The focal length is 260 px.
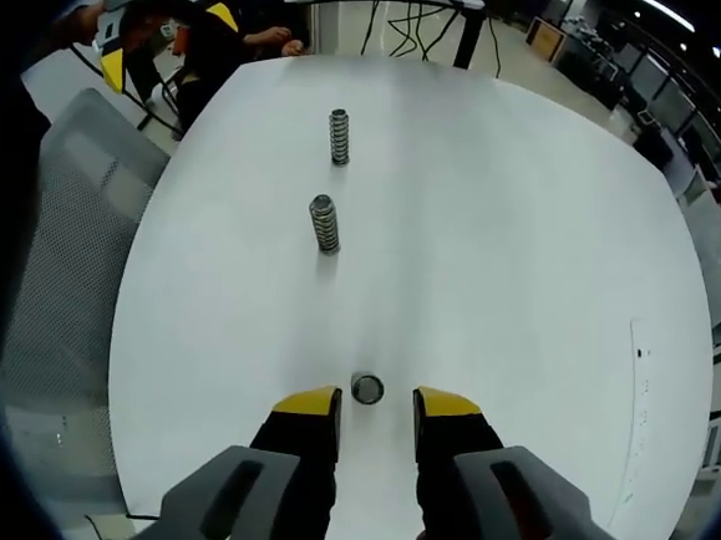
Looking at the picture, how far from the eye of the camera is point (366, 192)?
223mm

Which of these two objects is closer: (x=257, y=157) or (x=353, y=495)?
(x=353, y=495)

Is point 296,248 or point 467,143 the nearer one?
point 296,248

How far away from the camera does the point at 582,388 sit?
6.29 inches

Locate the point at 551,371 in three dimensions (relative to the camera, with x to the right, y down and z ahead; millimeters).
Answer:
(160, 85, 168)

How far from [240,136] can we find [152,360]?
24.9cm

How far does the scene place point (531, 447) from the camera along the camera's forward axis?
5.66 inches

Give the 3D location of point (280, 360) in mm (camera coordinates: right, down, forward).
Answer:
(-56, 62, 170)

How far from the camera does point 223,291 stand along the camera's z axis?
7.34 inches

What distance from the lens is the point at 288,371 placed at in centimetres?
16.7

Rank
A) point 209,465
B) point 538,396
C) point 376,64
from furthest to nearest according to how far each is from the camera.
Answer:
point 376,64 → point 538,396 → point 209,465

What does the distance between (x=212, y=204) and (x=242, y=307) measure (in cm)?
11.0

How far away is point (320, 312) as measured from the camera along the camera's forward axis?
18.4 centimetres

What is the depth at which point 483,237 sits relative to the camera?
21.1 centimetres

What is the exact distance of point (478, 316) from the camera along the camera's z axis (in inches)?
7.29

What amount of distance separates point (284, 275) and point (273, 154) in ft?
0.44

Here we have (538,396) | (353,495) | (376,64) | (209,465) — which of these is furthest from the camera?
(376,64)

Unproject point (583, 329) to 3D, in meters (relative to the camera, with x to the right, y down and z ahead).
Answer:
(0.213, 0.056, 0.181)

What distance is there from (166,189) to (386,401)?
0.30 m

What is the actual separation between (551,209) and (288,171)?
279 mm

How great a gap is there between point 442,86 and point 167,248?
40.7 cm

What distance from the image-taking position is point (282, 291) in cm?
18.8

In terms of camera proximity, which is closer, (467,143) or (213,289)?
(213,289)
